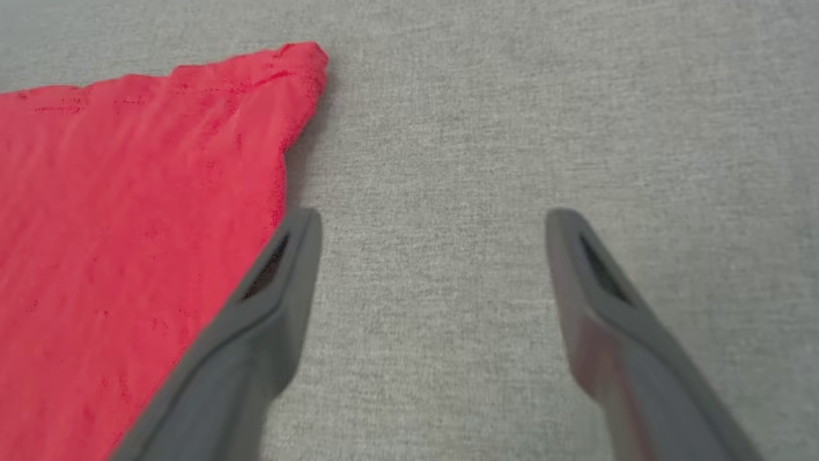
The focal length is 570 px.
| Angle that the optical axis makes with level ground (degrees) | 64° |
